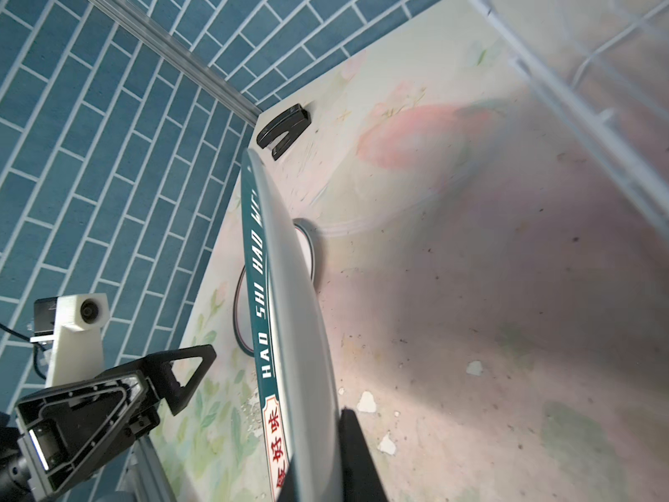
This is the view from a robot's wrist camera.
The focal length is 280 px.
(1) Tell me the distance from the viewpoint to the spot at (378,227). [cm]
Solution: Around 31.9cm.
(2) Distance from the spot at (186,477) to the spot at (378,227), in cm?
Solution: That's roughly 45.1cm.
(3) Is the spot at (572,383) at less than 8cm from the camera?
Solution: No
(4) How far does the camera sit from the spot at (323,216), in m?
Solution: Close to 0.392m.
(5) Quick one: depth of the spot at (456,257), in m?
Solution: The spot at (456,257) sits about 0.247m away.
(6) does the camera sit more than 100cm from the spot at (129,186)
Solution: No
